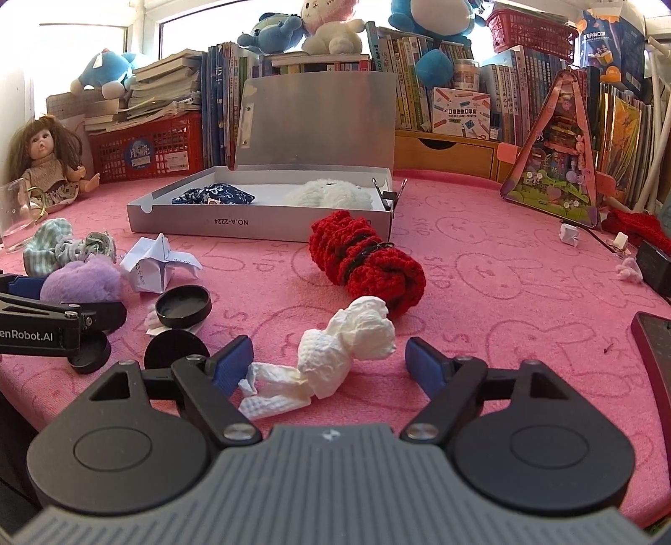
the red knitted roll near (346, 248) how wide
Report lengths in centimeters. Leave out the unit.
3.7

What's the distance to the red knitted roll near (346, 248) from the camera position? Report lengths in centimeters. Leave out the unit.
20.0

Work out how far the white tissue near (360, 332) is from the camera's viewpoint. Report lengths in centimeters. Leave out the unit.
12.3

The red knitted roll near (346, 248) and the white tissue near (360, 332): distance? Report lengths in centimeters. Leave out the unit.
8.5

